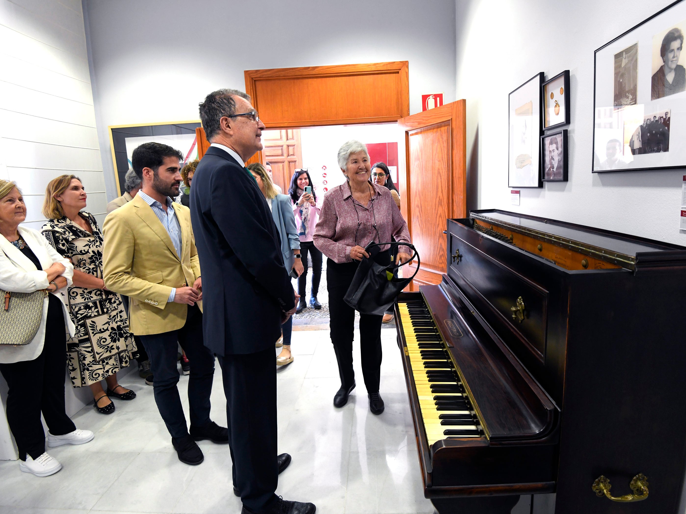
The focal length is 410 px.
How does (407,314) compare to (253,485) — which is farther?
(407,314)

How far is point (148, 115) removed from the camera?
4390 mm

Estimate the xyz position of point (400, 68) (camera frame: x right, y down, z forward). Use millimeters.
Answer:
(579, -1887, 4102)

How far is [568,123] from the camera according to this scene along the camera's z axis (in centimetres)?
178

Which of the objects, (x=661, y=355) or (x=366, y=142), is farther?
(x=366, y=142)

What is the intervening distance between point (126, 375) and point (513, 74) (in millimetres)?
3598

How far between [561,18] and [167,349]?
2442 millimetres

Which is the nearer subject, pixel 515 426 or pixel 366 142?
pixel 515 426

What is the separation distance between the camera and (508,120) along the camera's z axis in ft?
8.46

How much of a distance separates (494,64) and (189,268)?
7.84 feet

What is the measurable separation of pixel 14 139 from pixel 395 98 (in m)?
3.37

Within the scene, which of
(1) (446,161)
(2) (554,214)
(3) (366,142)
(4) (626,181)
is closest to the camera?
(4) (626,181)

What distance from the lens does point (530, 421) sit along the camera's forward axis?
3.45 feet

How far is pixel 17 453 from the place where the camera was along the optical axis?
7.67 feet

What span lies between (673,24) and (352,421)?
228 centimetres

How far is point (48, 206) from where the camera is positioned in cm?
247

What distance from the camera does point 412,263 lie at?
449 centimetres

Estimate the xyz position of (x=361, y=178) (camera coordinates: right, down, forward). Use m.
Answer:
(0.10, -0.45, 2.33)

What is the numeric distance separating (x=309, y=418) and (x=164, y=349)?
3.21 ft

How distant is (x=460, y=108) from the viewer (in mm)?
3195

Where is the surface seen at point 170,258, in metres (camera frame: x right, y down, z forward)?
(-0.87, 0.01, 2.09)

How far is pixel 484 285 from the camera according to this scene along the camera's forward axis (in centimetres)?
168

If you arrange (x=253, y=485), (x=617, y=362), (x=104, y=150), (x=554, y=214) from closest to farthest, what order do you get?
(x=617, y=362) < (x=253, y=485) < (x=554, y=214) < (x=104, y=150)
